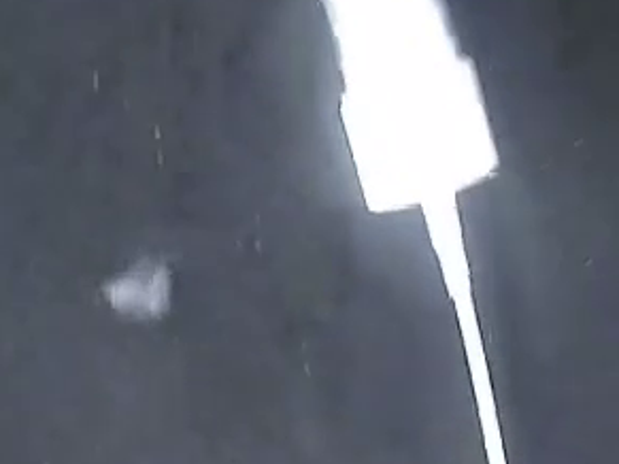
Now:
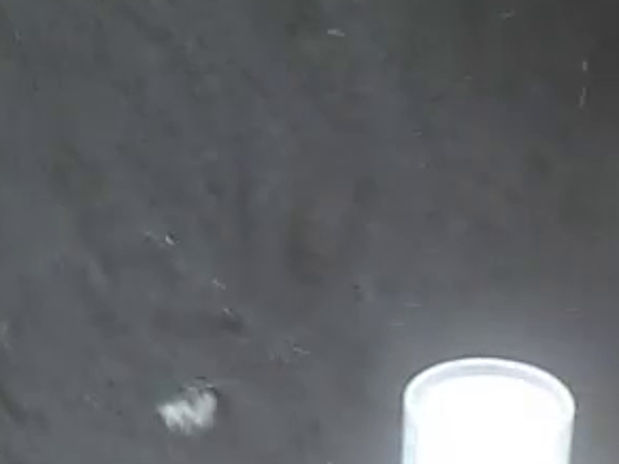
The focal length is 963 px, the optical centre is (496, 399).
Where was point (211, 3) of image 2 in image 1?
out of view
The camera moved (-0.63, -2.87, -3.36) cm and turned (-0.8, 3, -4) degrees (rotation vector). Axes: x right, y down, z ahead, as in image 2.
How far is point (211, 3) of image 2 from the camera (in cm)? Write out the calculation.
Match in image 1: out of view, so can't triangulate
Depth ≈ 18.5 cm
